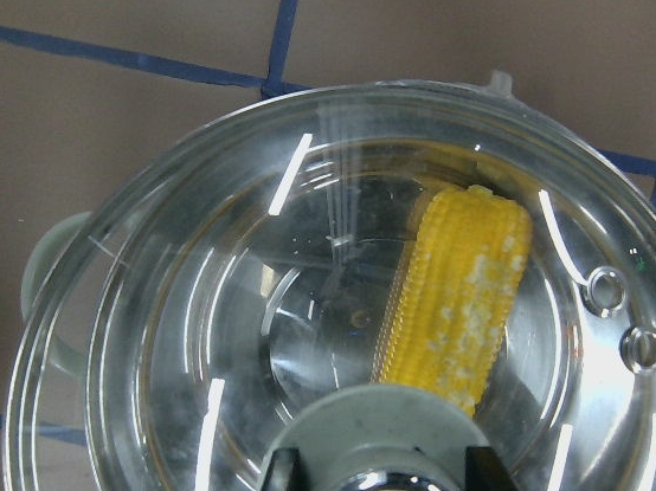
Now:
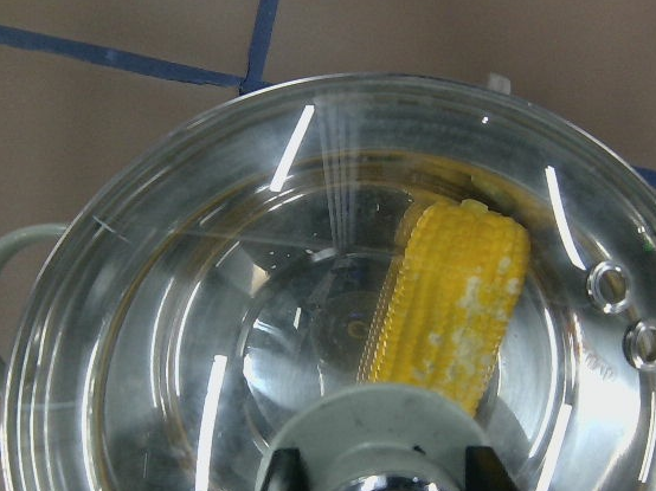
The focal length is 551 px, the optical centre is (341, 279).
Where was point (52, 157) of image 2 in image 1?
[88, 155]
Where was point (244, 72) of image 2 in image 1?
[265, 74]
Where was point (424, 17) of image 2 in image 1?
[432, 19]
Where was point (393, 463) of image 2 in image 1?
moved
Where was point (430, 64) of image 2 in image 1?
[438, 63]
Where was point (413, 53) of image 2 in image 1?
[423, 54]
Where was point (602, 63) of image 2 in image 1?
[598, 59]
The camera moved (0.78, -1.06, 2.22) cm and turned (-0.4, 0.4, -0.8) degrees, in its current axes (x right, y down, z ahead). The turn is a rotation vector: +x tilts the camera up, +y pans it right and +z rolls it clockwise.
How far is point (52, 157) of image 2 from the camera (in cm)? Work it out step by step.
Match in image 1: (88, 155)
Lens distortion: small
Corrected for the turn = (88, 155) rotated by (0.4, -0.4, 0.8) degrees = (85, 147)
Shift in x = 85 - 52 = 33 px
Pixels from centre = 85 - 341 = -256 px
Depth = (focal length * move right - pixels from centre * move ahead) / shift = (551 * 0.78 - (-256) * 2.22) / 33 = (429.78 - (-568.32)) / 33 = 998.1 / 33 = 30.2 cm
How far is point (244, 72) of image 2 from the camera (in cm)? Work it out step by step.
Match in image 1: (265, 74)
Lens distortion: small
Corrected for the turn = (265, 74) rotated by (0.4, -0.4, 0.8) degrees = (264, 68)
Shift in x = 264 - 244 = 20 px
Pixels from centre = 264 - 341 = -77 px
Depth = (focal length * move right - pixels from centre * move ahead) / shift = (551 * 0.78 - (-77) * 2.22) / 20 = (429.78 - (-170.94)) / 20 = 600.72 / 20 = 30.0 cm
